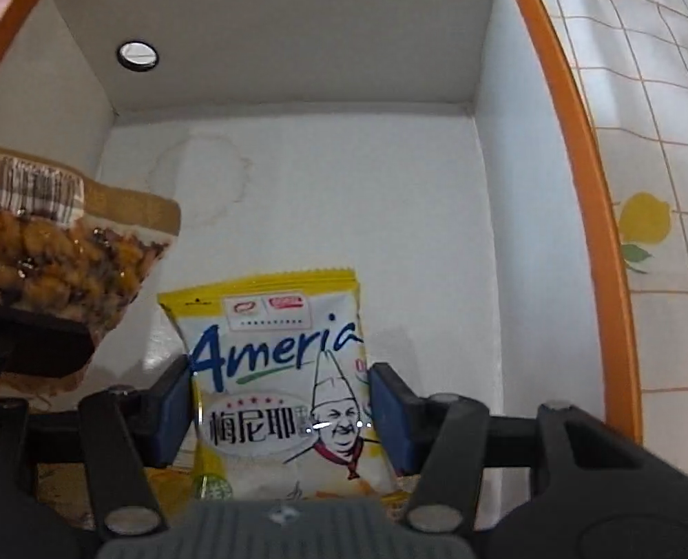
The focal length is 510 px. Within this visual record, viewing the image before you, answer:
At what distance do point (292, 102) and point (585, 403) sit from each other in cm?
22.0

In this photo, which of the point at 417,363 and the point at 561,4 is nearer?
the point at 417,363

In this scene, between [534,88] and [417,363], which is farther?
[417,363]

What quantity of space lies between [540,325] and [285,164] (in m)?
0.156

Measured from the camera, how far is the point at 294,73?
10.03 inches

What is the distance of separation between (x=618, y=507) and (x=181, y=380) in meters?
0.100

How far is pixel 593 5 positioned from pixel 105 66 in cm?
33.8

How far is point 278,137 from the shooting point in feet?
0.890

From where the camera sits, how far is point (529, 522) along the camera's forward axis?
58 millimetres

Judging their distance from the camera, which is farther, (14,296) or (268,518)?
(14,296)

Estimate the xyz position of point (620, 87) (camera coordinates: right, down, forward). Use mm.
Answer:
(181, -118, 280)

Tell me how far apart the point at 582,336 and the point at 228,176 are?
196mm

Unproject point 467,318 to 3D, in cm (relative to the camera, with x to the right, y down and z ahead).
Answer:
(5.6, 1.8, 23.1)

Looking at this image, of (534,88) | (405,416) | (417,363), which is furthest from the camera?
(417,363)

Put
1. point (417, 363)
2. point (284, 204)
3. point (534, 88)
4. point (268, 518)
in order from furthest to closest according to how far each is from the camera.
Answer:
point (284, 204) → point (417, 363) → point (534, 88) → point (268, 518)

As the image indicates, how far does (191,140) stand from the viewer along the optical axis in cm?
27.3

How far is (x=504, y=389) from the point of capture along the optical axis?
0.215m

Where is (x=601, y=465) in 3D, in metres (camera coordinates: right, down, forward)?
(0.045, 0.032, 0.077)

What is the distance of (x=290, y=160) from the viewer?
266 mm

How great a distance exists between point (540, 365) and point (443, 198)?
0.360ft

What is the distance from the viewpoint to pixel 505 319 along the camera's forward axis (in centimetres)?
22.1

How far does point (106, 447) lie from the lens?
71 mm

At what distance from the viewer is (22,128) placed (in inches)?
7.51
